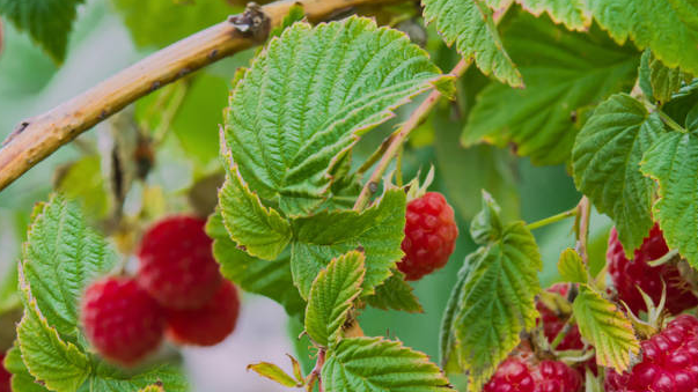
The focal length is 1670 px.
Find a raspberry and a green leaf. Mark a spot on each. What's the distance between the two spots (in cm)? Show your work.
Raspberry: pixel (671, 378), depth ≈ 26.8 cm
Green leaf: pixel (320, 105), depth ≈ 26.3 cm
Offset in the image plane ≈ 7.1 cm
Depth offset = 26.8 − 26.3 = 0.5 cm
Distance = √(offset in the image plane² + depth offset²) = √(7.1² + 0.5²) = 7.1 cm
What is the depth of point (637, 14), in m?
0.25
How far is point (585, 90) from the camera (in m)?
0.31
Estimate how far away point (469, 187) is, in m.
0.36
